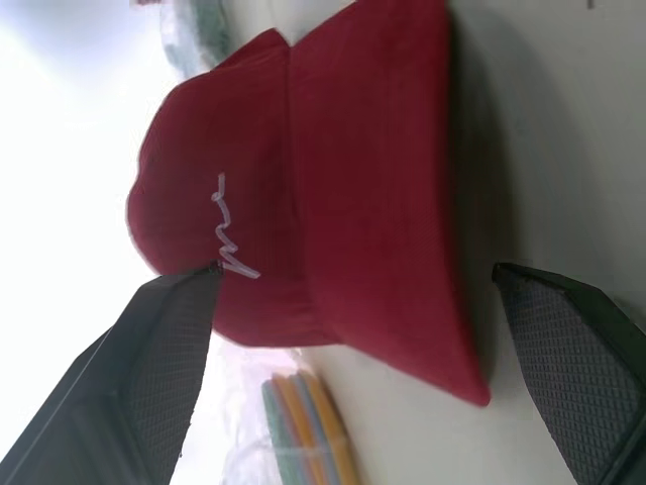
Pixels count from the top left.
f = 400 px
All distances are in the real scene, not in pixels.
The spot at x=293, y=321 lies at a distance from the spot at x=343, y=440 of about 25.2 centimeters.
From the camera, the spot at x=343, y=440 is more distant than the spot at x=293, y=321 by 19.5 centimeters.
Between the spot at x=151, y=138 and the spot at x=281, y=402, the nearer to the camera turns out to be the spot at x=151, y=138.
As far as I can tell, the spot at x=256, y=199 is 16.9 centimeters from the camera.
